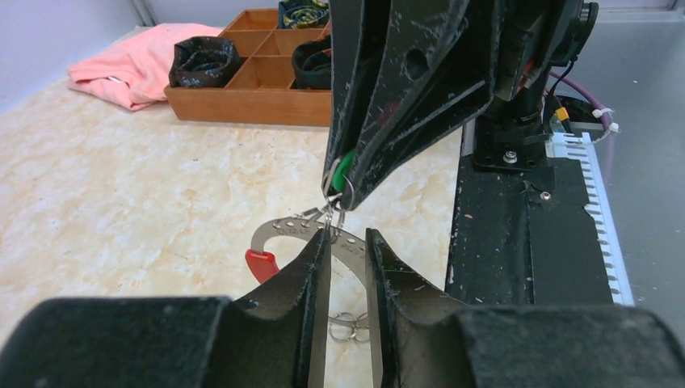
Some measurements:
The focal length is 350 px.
Looking at the image, how far left or right of the fingertips is the wooden tray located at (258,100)?
Left: 11.1 cm
What is the remaining forward travel for the fingers to reach the wooden tray?
28.1 cm
